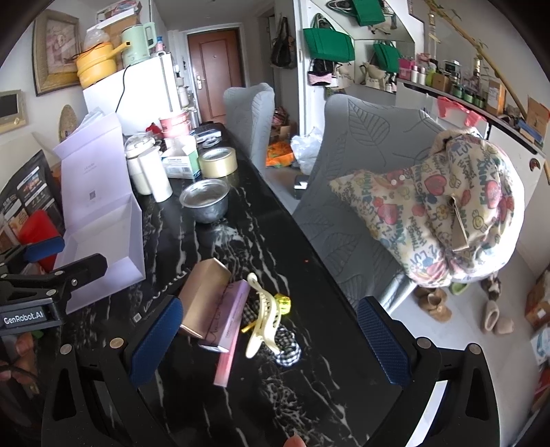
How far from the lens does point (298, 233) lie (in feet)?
1.201

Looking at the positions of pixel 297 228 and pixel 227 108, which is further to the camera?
pixel 227 108

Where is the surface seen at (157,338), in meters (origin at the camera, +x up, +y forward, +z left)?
(-0.046, 0.076, 0.050)

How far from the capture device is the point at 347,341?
226 millimetres

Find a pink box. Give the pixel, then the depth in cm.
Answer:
(229,318), 22.0 cm

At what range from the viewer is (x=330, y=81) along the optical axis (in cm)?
145.8

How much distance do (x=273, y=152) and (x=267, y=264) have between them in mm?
1900

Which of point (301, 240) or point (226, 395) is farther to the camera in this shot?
point (301, 240)

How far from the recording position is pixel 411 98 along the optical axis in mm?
989

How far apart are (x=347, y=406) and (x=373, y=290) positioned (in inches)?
10.21

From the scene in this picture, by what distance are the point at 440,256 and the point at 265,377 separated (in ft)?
0.944

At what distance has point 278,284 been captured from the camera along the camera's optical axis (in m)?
0.295

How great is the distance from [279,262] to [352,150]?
31.6 cm

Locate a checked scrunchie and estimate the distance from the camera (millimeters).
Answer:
(287, 347), 203 millimeters

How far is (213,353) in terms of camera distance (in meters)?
0.226

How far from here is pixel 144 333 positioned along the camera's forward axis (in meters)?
0.069

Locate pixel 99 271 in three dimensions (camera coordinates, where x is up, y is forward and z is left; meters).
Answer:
(-0.028, 0.122, 0.132)

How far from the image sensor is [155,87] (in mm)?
750
